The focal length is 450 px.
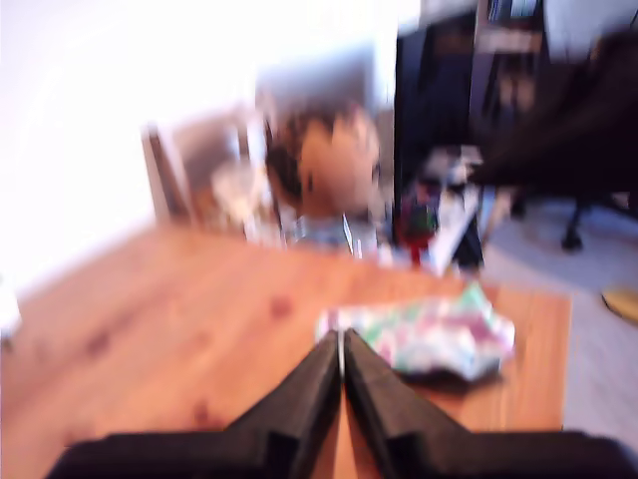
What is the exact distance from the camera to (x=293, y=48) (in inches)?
46.63

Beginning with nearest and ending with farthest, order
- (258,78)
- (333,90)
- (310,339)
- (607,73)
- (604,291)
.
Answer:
(607,73) < (310,339) < (258,78) < (333,90) < (604,291)

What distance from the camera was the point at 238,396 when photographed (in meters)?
0.47

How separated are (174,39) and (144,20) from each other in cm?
7.3

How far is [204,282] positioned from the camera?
664mm

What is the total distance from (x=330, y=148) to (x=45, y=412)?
0.65 metres

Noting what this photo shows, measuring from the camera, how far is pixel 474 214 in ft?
5.61

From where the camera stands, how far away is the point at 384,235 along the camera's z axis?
1.38 m

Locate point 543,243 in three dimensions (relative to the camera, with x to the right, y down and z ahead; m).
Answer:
(1.007, -0.020, 2.136)

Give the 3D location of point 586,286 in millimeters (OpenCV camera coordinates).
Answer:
(1031, 156, 1825)

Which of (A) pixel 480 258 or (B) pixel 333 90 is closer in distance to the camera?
(B) pixel 333 90

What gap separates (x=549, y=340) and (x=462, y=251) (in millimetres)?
1248

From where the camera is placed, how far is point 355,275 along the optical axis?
65.3cm

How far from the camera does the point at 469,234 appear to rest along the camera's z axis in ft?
5.54

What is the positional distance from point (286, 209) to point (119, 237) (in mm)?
340

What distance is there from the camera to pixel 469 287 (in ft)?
2.00

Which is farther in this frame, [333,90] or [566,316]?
[333,90]

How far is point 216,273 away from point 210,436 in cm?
64.6

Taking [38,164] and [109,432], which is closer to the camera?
[109,432]

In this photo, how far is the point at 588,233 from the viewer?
2.19 metres

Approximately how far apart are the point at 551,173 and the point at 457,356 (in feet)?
0.97

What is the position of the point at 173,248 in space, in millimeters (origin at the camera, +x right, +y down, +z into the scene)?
(-264, 1, 763)

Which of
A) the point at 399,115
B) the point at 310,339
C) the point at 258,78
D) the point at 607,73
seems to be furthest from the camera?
the point at 399,115
